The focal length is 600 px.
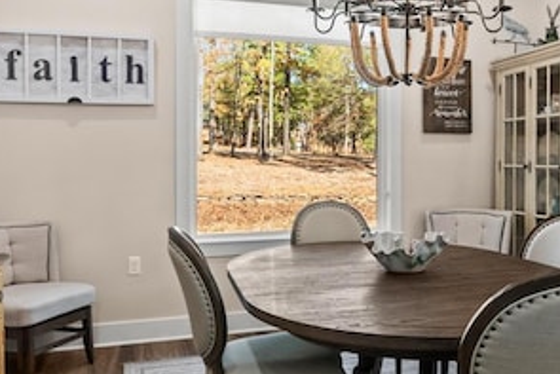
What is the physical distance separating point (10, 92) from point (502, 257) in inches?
116

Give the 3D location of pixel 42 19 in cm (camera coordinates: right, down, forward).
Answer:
(-140, -101, 374)

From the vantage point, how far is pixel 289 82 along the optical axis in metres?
4.29

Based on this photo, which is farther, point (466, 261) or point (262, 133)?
point (262, 133)

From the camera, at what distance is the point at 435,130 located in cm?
430

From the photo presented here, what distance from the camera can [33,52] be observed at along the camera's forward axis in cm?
372

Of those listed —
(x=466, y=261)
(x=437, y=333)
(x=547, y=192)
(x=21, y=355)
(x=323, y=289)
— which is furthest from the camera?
(x=547, y=192)

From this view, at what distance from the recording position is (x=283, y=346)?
2304 millimetres

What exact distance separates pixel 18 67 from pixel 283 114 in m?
1.68

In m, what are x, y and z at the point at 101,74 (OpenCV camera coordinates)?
(-1.07, -0.69, 3.79)

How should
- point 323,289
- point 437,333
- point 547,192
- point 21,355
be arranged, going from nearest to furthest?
point 437,333 → point 323,289 → point 21,355 → point 547,192

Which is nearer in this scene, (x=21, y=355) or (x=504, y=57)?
(x=21, y=355)

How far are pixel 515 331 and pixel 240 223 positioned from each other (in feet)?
9.94

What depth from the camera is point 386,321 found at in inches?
68.0

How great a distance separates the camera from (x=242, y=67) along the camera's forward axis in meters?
4.21

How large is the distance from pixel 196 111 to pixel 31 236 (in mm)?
1246

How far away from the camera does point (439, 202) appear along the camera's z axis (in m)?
4.36

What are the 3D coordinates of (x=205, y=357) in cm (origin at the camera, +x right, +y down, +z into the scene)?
(-24, 58, 211)

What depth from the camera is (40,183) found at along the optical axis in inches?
150

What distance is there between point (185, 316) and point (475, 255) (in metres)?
2.04

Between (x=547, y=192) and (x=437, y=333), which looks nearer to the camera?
(x=437, y=333)

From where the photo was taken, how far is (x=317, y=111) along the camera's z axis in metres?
4.34

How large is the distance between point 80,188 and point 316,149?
1.59 m
